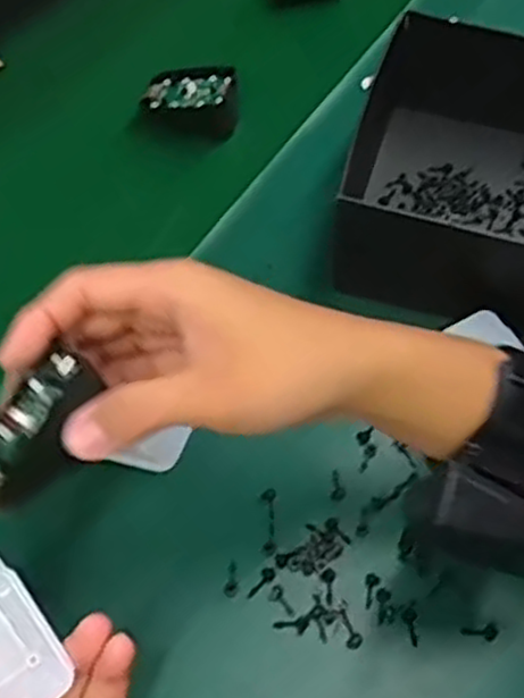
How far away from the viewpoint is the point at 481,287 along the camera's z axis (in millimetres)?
491

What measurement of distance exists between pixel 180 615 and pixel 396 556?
113 mm

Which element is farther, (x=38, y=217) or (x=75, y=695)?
(x=38, y=217)

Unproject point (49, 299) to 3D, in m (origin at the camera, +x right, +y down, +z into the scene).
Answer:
(-0.085, -0.021, 0.355)

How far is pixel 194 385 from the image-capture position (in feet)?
1.102

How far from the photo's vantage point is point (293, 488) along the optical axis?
0.463 meters

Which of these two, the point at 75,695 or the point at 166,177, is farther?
the point at 166,177

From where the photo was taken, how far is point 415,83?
0.601 metres

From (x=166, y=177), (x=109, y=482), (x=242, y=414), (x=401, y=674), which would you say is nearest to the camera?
(x=242, y=414)

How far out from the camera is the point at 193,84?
60.9 centimetres

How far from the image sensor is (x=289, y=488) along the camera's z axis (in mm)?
463

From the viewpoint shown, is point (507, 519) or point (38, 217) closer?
point (507, 519)

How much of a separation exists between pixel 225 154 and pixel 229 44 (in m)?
0.788

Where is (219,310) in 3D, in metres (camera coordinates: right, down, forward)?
(-0.016, -0.016, 0.346)

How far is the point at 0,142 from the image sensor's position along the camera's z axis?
0.688 meters

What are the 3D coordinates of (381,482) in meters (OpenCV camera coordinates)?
(0.067, 0.074, 0.462)

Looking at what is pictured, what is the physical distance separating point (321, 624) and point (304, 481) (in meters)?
0.077

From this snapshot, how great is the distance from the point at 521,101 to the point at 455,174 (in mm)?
76

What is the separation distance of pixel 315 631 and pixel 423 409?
0.138m

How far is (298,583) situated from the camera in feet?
1.425

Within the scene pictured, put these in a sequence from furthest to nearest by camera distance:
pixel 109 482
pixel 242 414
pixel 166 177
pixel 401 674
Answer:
pixel 166 177
pixel 109 482
pixel 401 674
pixel 242 414

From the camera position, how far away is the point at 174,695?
0.413 metres

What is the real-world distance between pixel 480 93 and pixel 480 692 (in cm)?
40.9
